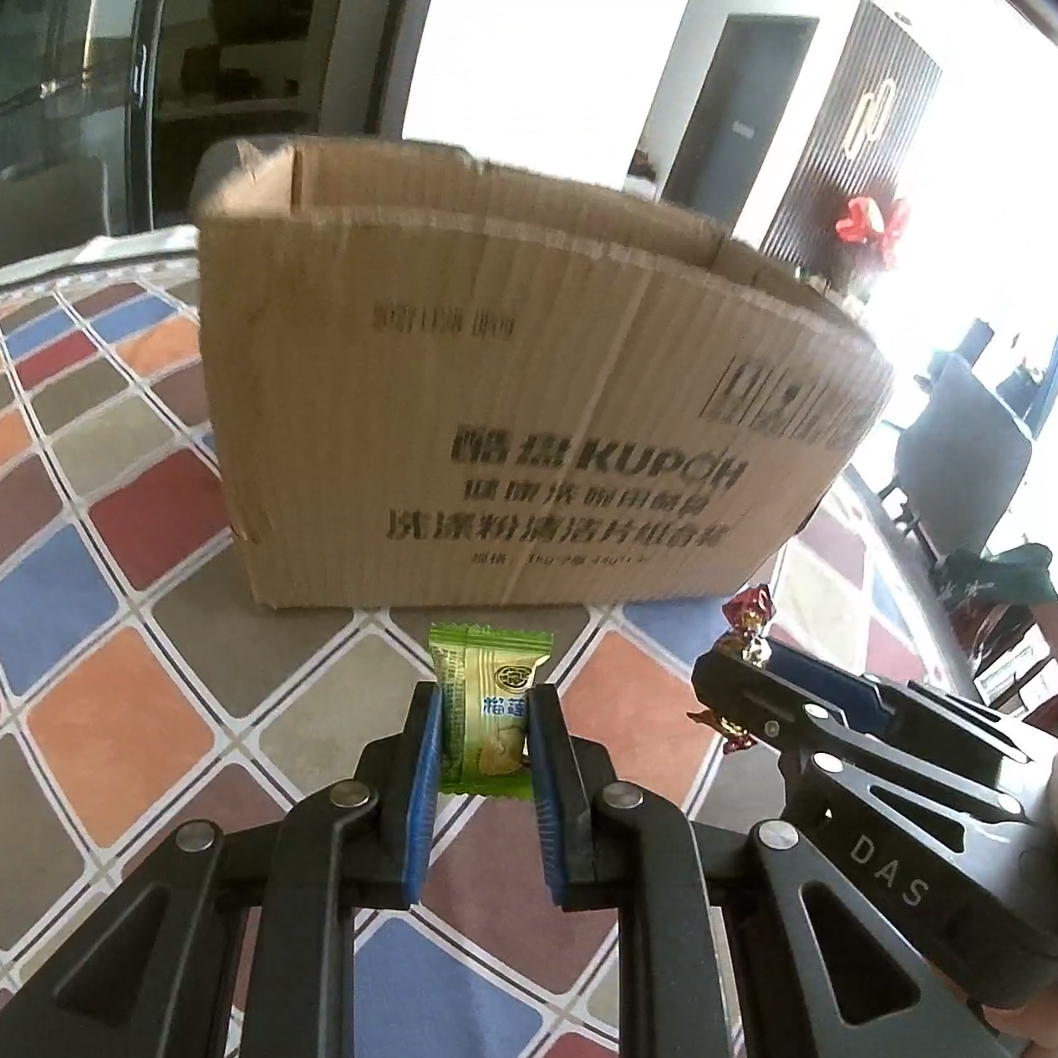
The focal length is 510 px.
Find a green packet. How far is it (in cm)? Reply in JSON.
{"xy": [483, 669], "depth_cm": 12.1}
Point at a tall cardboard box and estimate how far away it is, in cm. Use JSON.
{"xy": [479, 383], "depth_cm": 12.1}
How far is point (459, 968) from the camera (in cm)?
13.1
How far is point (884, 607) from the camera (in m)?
0.282
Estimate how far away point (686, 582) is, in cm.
22.3
